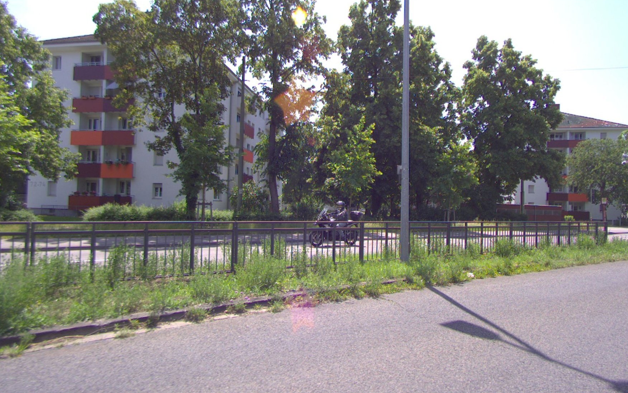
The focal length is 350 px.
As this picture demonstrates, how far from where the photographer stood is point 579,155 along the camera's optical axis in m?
44.7

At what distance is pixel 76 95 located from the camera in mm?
30057

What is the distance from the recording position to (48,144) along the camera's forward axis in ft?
61.2

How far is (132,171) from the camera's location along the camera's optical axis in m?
29.2

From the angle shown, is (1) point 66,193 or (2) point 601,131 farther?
(2) point 601,131

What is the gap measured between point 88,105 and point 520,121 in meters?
37.7

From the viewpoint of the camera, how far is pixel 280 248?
25.1 feet

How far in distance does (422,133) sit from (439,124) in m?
5.01

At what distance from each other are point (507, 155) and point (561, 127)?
3428 cm

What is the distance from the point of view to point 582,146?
45031 mm

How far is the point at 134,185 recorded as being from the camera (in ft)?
96.0

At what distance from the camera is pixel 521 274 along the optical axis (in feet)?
24.6

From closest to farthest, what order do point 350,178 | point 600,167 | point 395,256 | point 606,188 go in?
1. point 395,256
2. point 350,178
3. point 600,167
4. point 606,188

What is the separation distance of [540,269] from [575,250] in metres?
3.49

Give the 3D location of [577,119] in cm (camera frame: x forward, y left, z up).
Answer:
(5704, -4243, 1187)

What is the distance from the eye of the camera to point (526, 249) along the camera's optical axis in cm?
1065

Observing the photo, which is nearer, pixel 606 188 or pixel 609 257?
pixel 609 257

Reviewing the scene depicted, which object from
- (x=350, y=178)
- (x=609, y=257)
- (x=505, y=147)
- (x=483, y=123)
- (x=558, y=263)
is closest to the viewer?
(x=558, y=263)

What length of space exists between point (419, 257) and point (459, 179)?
18.2m

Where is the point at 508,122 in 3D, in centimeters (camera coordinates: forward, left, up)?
(3631, -2001, 729)

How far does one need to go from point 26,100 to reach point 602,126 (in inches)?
2733

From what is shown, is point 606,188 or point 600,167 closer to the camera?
point 600,167

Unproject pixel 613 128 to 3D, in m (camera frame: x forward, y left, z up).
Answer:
(54.62, -46.21, 9.97)
